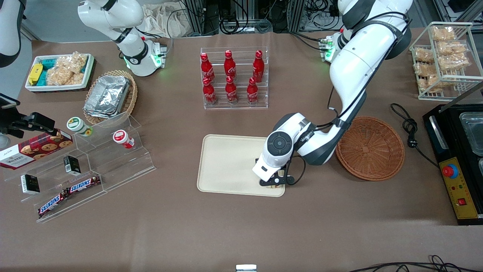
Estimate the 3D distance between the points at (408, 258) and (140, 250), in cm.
102.7
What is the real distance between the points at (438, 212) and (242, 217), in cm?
78.4
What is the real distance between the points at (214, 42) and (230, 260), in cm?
106.4
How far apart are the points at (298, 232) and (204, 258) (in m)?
0.381
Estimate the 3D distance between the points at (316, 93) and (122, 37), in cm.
92.4
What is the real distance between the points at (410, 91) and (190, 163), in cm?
110.1
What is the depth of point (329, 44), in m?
1.270
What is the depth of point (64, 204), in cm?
105.1
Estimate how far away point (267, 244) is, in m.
0.964
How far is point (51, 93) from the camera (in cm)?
127.0
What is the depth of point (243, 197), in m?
1.036
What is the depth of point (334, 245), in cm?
95.3
